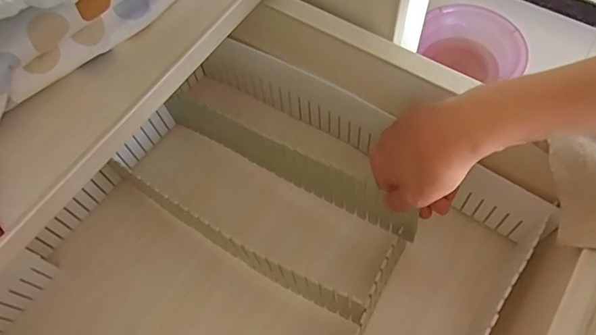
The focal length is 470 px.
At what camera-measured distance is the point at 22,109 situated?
327 millimetres

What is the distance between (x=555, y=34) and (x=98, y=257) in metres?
1.750

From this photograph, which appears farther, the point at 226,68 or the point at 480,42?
the point at 480,42

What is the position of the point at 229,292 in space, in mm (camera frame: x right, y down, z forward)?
(-67, 122, 463)

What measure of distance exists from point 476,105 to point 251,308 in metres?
0.286

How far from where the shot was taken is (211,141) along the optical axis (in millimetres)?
541

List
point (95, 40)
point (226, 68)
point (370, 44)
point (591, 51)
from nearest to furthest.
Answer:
1. point (95, 40)
2. point (370, 44)
3. point (226, 68)
4. point (591, 51)

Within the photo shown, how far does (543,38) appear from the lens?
1733 mm

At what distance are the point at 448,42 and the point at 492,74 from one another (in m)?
0.176

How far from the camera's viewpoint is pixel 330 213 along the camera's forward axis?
49.7 centimetres

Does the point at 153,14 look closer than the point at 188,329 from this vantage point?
Yes

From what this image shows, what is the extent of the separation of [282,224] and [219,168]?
3.79 inches

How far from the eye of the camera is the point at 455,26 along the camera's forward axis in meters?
1.499

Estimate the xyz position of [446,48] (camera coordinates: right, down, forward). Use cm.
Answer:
(48.0, -38.3, 152.6)

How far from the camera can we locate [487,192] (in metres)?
0.435

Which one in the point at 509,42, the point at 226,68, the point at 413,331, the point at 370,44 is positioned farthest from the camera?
the point at 509,42

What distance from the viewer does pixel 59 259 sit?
1.627 feet

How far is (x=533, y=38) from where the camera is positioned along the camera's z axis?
69.31 inches

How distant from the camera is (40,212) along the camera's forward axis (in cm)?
30.2

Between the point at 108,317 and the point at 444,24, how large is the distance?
135.0 cm

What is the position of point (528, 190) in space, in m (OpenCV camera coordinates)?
(0.198, 0.019, 0.406)

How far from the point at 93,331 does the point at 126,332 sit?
3.3 centimetres

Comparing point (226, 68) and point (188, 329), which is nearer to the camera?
point (188, 329)
